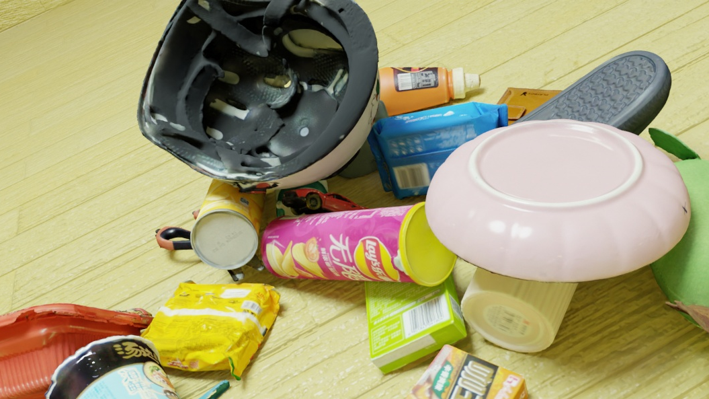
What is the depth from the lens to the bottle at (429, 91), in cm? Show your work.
Edges: (379, 87), (479, 87)
Actual span across the line of sight ≈ 13.8 cm
Apparent span = 479 − 379 = 100 px
Focal length ≈ 620 px
Depth = focal length × actual span ÷ apparent span = 620 × 13.8 ÷ 100 = 85.6 cm
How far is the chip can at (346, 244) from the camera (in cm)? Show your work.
Edges: (263, 263), (441, 244)
Actual span across the line of sight ≈ 17.2 cm
Apparent span = √((441 − 263)² + (263 − 244)²) = 179 px
Depth = focal length × actual span ÷ apparent span = 620 × 17.2 ÷ 179 = 59.6 cm
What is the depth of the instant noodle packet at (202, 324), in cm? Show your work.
Edges: (143, 330), (268, 330)
Actual span across the line of sight ≈ 12.8 cm
Apparent span = 268 − 143 = 125 px
Depth = focal length × actual span ÷ apparent span = 620 × 12.8 ÷ 125 = 63.5 cm
